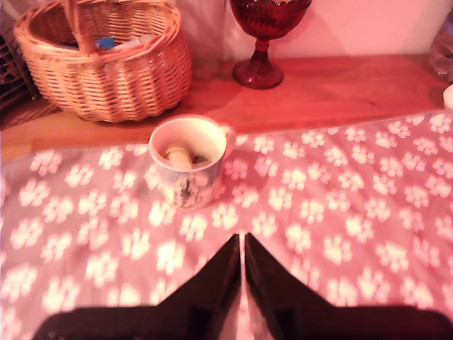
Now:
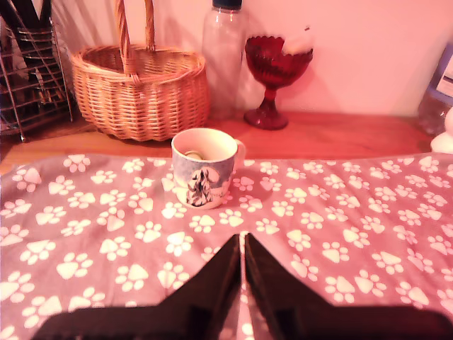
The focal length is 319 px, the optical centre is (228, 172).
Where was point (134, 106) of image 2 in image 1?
[101, 89]
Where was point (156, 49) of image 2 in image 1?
[118, 0]
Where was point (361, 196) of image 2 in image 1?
[365, 174]
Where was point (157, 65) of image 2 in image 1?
[123, 18]
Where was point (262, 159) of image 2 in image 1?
[255, 133]
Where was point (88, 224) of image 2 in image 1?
[68, 245]
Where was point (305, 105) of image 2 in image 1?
[303, 49]
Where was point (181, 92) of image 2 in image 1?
[154, 65]
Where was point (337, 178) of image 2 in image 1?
[339, 152]
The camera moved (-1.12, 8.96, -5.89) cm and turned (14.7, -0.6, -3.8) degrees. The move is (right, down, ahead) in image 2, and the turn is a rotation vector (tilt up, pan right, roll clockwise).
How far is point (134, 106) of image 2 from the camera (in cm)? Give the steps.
Same point in image 1: (101, 89)
Lens distortion: small
Without the rotation = (101, 89) rotated by (-14.7, 0.6, 3.8) degrees = (112, 165)
Parallax in y = 165 − 106 = 59 px
Pixels from centre = 165 − 172 = -7 px
Depth = (focal length × move down − pixels from centre × move ahead) ÷ parallax = (319 × 8.96 − (-7) × (-5.89)) ÷ 59 = (2858.24 − 41.23) ÷ 59 = 2817.01 ÷ 59 = 47.7 cm
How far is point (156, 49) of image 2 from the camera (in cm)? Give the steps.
Same point in image 1: (118, 0)
Lens distortion: small
Without the rotation = (118, 0) rotated by (-14.7, 0.6, 3.8) degrees = (140, 89)
Parallax in y = 89 − 49 = 40 px
Pixels from centre = 89 − 172 = -83 px
Depth = (focal length × move down − pixels from centre × move ahead) ÷ parallax = (319 × 8.96 − (-83) × (-5.89)) ÷ 40 = (2858.24 − 488.87) ÷ 40 = 2369.37 ÷ 40 = 59.2 cm
